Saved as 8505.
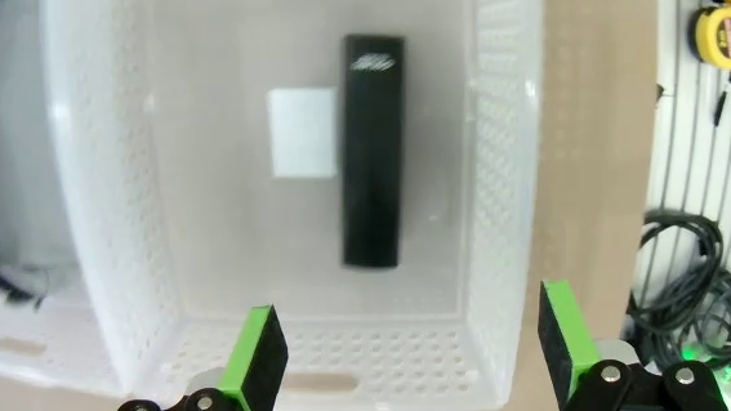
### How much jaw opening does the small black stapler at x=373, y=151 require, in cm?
2.9 cm

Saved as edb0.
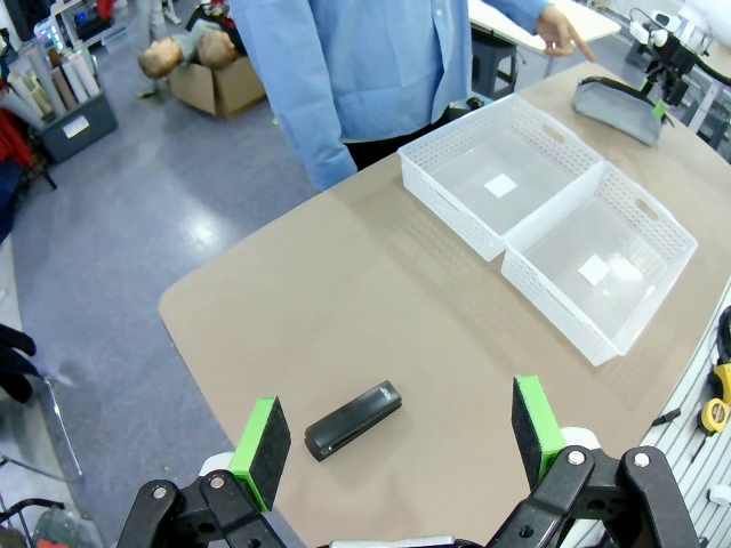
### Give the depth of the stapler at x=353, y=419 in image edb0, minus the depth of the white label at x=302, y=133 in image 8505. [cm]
17.6 cm

